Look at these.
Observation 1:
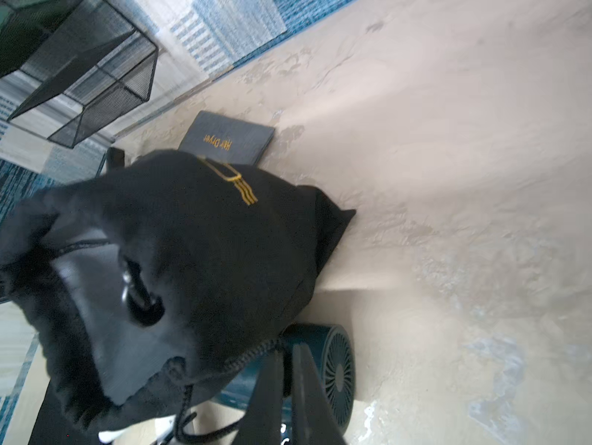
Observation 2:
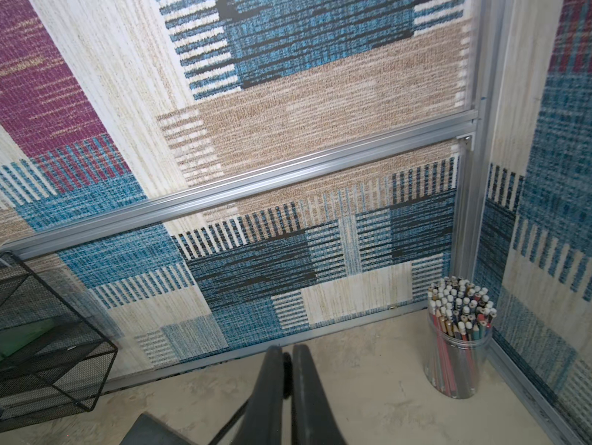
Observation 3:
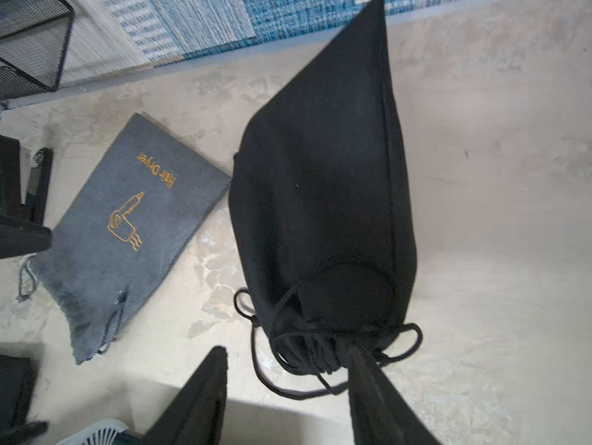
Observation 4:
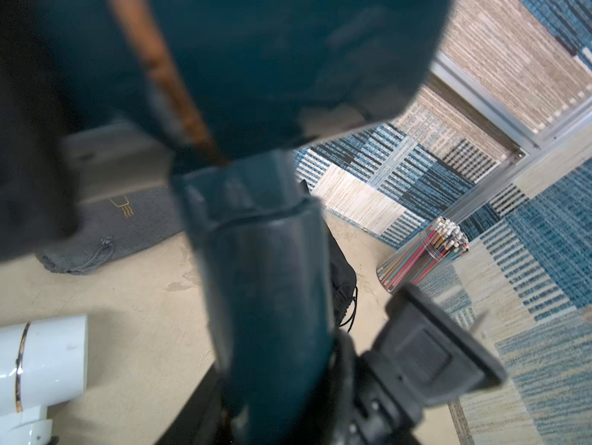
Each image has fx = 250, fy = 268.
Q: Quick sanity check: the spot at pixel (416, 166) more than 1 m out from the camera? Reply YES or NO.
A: NO
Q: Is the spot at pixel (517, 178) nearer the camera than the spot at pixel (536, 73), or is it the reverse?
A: spot at pixel (536, 73)
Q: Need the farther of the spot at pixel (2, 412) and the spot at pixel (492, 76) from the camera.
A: spot at pixel (492, 76)
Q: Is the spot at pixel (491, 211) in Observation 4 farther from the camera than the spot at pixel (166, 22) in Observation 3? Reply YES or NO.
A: YES
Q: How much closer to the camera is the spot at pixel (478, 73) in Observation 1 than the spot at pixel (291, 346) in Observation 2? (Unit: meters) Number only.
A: 0.335
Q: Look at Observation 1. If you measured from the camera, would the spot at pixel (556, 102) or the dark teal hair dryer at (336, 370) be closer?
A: dark teal hair dryer at (336, 370)
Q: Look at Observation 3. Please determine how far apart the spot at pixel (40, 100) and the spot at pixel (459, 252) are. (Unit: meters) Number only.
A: 0.750
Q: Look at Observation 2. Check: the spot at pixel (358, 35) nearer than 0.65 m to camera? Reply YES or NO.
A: YES
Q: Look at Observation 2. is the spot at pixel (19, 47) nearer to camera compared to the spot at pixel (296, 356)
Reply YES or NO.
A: NO
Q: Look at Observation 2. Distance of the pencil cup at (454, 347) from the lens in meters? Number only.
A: 0.378
